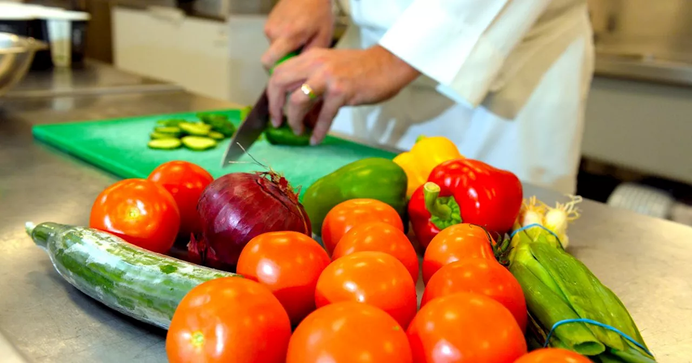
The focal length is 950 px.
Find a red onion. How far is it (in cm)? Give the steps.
Pixel: (243, 216)
Edges: (187, 246), (291, 189)
Span in the image = sqrt((291 - 187)^2 + (246 - 189)^2) = 119 px
True span: about 8.5 cm
Distance = focal length * true span / span in the image = 950 * 8.5 / 119 = 67.9 cm
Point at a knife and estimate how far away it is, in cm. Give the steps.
Pixel: (251, 123)
Edges: (225, 167), (297, 51)
Span in the image = sqrt((297 - 225)^2 + (167 - 51)^2) = 137 px
True span: about 16.0 cm
Distance = focal length * true span / span in the image = 950 * 16.0 / 137 = 110.9 cm
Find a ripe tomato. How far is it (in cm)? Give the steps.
Pixel: (228, 324)
Edges: (168, 327), (289, 321)
Span in the image = sqrt((289 - 168)^2 + (327 - 321)^2) = 121 px
True span: about 6.9 cm
Distance = focal length * true span / span in the image = 950 * 6.9 / 121 = 54.2 cm
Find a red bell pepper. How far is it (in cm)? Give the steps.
Pixel: (465, 199)
Edges: (408, 209), (520, 189)
Span in the image = sqrt((520 - 408)^2 + (209 - 189)^2) = 114 px
True span: about 9.4 cm
Distance = focal length * true span / span in the image = 950 * 9.4 / 114 = 78.3 cm
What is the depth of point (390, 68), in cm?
107.4
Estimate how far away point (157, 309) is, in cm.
60.3
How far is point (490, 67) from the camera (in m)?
1.091
